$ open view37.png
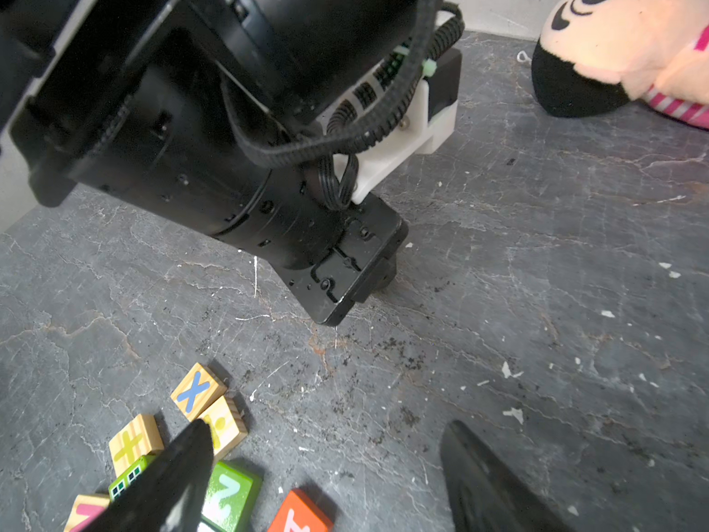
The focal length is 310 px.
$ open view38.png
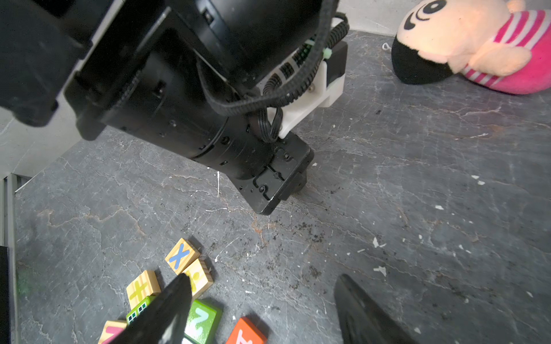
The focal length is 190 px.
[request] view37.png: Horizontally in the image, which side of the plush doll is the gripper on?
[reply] left
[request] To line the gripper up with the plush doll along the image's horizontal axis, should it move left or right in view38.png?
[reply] right
